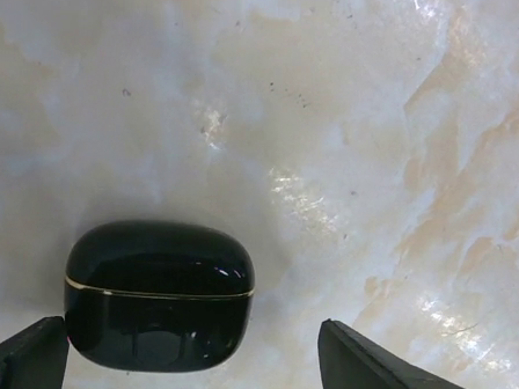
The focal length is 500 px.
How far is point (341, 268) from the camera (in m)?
0.162
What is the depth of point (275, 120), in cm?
14.0
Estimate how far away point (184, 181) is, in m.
0.145
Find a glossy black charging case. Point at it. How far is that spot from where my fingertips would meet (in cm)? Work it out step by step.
Where the fingertips would meet: pixel (188, 335), depth ~ 14.9 cm
Glossy black charging case: pixel (158, 274), depth ~ 13.4 cm
Ahead = object depth - fingertip depth = 13.4 - 14.9 = -1.5 cm
Right of the fingertips ~ -0.8 cm
Down from the fingertips ~ -1.8 cm
Total distance = sqrt(ahead**2 + right**2 + down**2) = sqrt((-1.5)**2 + (-0.8)**2 + (-1.8)**2) = 2.5 cm
